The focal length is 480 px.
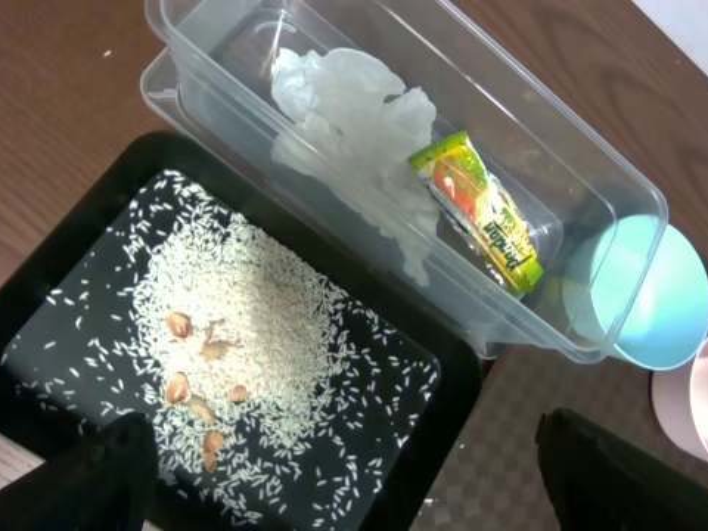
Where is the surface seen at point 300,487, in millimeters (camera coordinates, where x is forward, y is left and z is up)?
(311, 36, -145)

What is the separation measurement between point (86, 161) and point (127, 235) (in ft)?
0.184

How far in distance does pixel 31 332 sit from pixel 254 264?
0.453 ft

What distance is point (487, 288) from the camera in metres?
0.274

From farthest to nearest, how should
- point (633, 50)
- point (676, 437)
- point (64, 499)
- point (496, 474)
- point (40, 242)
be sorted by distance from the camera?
point (633, 50), point (676, 437), point (496, 474), point (40, 242), point (64, 499)

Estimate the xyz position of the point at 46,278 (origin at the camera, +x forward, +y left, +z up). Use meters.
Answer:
(0.277, 0.181, -0.007)

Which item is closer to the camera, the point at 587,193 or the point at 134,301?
the point at 134,301

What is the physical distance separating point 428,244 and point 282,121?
10.2 cm

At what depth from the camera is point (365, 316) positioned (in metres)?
0.345

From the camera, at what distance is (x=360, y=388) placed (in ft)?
1.099

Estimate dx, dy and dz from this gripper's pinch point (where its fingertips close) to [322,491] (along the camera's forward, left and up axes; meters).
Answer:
(0.220, 0.018, -0.116)

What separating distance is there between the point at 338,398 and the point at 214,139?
0.197m

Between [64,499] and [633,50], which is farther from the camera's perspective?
[633,50]

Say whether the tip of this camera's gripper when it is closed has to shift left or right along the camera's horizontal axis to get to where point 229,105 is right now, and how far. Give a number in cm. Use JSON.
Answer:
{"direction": "left", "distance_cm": 6.7}

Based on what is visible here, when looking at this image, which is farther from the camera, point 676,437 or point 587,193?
point 676,437

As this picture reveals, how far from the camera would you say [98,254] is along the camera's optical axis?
29.5 cm

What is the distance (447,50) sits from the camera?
31.8 centimetres

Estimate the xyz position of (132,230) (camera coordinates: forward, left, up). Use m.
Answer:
(0.304, 0.143, 0.022)

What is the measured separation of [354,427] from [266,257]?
0.132 metres

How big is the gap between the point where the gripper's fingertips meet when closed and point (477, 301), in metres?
0.219

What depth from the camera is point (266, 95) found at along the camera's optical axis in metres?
0.350

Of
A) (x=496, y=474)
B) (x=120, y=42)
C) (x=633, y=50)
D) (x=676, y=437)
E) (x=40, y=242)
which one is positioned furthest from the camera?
(x=633, y=50)

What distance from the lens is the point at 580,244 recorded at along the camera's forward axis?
0.372 m

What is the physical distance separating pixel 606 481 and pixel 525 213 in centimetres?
35.4

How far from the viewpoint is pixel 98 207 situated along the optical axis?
0.927ft

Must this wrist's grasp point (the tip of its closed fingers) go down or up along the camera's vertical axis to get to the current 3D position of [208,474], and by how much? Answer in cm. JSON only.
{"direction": "down", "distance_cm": 9.6}

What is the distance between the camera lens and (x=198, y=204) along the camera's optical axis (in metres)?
0.320
